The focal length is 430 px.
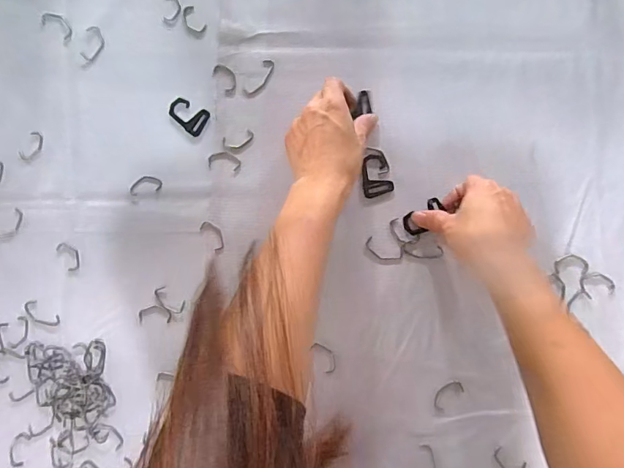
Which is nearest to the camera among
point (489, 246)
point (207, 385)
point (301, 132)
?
point (207, 385)

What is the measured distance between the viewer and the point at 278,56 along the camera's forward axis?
442mm

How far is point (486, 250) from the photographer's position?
337 millimetres

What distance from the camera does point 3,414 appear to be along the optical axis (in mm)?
417

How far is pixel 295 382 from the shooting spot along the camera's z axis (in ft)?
0.814

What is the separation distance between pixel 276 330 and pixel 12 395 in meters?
0.349

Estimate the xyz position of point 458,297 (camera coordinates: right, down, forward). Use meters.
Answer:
(0.146, 0.064, 0.441)

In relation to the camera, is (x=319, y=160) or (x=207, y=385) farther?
(x=319, y=160)

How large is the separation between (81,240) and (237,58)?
253 millimetres

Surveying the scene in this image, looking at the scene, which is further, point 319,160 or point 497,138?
point 497,138

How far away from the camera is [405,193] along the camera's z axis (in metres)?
0.438

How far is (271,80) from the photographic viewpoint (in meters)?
0.442

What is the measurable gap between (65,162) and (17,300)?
154 mm

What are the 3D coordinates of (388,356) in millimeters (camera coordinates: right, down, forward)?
(76, 123, 434)

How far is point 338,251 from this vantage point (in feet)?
1.427

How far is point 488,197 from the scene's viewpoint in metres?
0.366

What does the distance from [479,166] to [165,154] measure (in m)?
0.322

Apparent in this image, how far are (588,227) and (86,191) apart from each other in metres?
0.513

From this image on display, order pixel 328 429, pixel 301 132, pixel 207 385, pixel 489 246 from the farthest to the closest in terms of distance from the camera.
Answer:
pixel 328 429 → pixel 301 132 → pixel 489 246 → pixel 207 385

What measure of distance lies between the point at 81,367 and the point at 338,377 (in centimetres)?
26.4

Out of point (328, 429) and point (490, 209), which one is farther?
point (328, 429)

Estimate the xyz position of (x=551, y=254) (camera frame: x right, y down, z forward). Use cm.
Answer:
(23.4, 2.0, 43.7)

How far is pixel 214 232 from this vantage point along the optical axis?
43.5 cm
